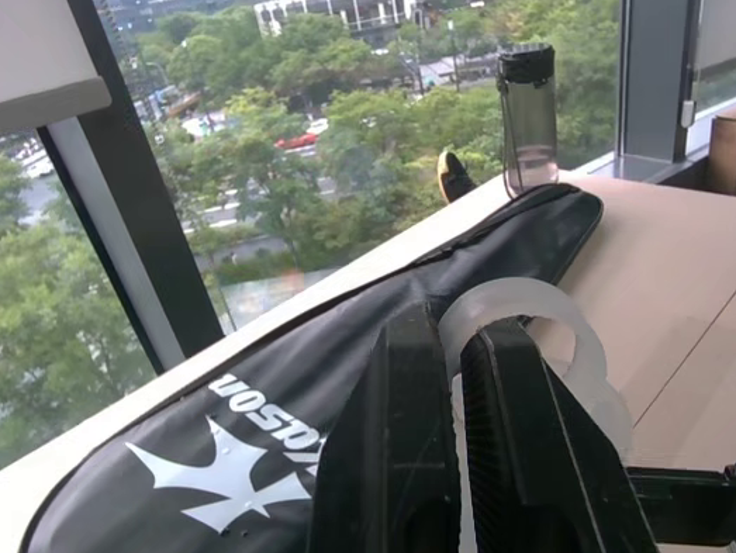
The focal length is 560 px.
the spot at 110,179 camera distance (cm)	61.3
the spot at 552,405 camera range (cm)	6.9
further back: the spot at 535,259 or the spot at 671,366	spot at 535,259
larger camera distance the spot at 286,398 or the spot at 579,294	spot at 579,294
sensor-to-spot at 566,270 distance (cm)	51.4
